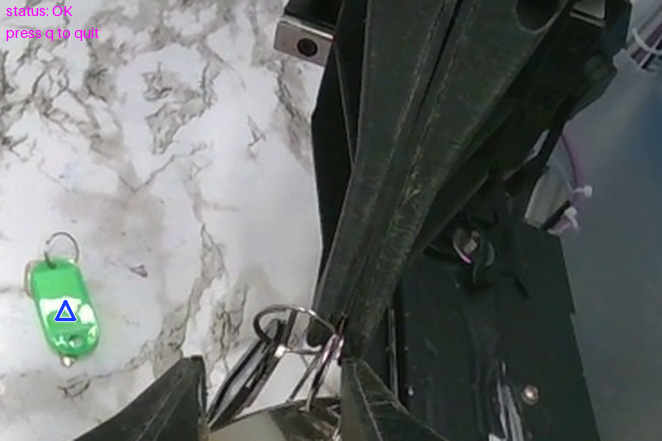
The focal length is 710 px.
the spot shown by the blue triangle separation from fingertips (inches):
7.2
